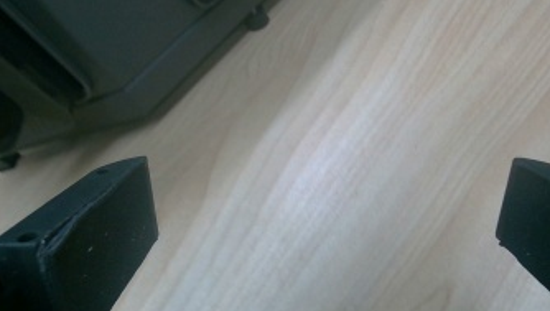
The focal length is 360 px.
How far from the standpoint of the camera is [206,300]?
0.476ft

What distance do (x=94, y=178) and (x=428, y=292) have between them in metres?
0.111

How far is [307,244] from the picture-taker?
145 millimetres

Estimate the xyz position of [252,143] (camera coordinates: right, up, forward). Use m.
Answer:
(-0.011, 0.006, 0.184)

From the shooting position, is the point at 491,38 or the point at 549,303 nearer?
the point at 549,303

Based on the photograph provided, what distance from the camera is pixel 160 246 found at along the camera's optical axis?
16.7 cm

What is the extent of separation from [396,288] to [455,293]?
0.020 meters

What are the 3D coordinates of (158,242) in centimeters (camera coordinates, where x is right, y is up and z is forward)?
(-5.4, -4.1, 16.8)

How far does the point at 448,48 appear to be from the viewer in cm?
18.2

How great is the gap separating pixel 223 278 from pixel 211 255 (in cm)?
1.2

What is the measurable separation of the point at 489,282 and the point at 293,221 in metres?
0.076

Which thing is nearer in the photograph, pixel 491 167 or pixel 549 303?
pixel 549 303

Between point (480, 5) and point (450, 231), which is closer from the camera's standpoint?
point (450, 231)

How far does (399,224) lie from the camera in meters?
0.138

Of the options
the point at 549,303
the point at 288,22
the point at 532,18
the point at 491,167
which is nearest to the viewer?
the point at 549,303

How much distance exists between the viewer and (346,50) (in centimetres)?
20.4

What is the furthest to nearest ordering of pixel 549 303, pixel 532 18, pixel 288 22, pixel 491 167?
pixel 288 22 → pixel 532 18 → pixel 491 167 → pixel 549 303

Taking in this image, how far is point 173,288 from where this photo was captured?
0.500 ft

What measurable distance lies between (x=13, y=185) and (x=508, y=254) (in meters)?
0.270

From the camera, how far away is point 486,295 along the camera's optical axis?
11.5 centimetres

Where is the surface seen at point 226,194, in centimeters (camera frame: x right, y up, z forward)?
(-2.3, -1.9, 17.1)

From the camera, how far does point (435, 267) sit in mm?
125

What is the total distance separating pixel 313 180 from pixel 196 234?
0.059m
